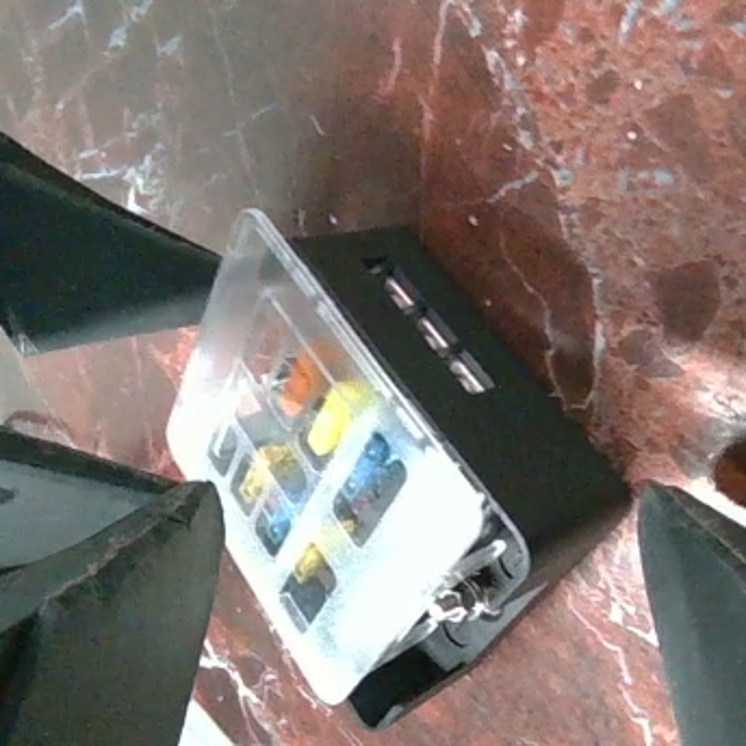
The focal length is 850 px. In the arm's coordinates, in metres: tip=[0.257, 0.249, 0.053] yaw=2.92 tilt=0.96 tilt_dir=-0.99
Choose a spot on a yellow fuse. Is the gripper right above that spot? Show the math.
Yellow fuse: at (345, 402)
Where the gripper would land: (444, 485)
Error right in the picture ≈ -0.029 m
Error up in the picture ≈ 0.010 m
Picture right, in the arm's axes = (cos(yaw), sin(yaw)) = (cos(2.92), sin(2.92)) = (-0.976, 0.220)
Picture up, in the arm's axes = (-sin(yaw), cos(yaw)) = (-0.220, -0.976)
Move = error right · picture right + error up · picture up = -0.029 · (-0.976, 0.220) + 0.010 · (-0.220, -0.976) = (0.026, -0.016) m
Target = tip + move = (0.257, 0.249) + (0.026, -0.016) = (0.283, 0.233) m
Length of the move = √(0.026² + (-0.016)²) = 0.031 m
Lined up (within 0.02 m)? 0.031 ≥ 0.02, so no
